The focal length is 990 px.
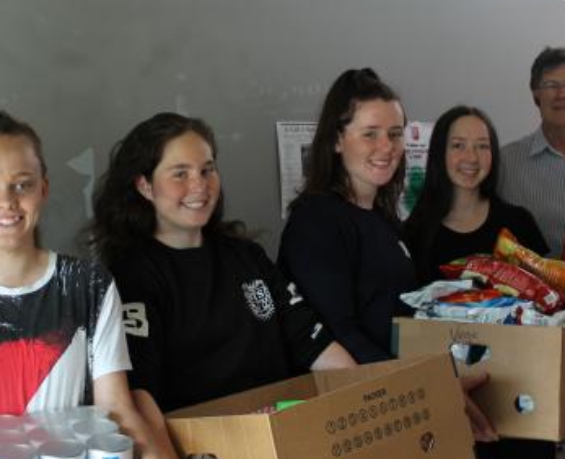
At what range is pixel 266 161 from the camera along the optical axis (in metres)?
3.07

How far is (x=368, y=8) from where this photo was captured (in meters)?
3.41

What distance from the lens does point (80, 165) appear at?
2534mm

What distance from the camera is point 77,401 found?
5.66 ft

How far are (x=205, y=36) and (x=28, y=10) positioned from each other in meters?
0.60

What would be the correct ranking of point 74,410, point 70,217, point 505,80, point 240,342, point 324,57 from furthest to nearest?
point 505,80, point 324,57, point 70,217, point 240,342, point 74,410

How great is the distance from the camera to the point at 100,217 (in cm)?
219

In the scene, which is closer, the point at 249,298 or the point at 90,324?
the point at 90,324

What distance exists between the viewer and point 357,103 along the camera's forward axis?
2441mm

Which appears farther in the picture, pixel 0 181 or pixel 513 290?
pixel 513 290

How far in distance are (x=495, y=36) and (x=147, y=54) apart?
1.78 metres

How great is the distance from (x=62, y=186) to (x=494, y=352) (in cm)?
112

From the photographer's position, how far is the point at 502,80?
4013mm

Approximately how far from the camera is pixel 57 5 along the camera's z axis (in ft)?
8.17

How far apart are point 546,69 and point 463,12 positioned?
0.51 m

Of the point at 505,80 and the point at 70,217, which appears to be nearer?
the point at 70,217

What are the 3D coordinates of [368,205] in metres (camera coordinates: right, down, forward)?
(0.21, -0.06, 2.49)

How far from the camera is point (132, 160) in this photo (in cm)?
215

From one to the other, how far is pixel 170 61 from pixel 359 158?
2.21ft

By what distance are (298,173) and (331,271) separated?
89 centimetres

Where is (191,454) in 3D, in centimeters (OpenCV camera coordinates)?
(-16, 41, 178)

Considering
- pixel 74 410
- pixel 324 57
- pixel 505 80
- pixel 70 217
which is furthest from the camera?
pixel 505 80

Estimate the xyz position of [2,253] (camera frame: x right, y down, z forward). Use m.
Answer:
(-0.50, 0.04, 1.72)
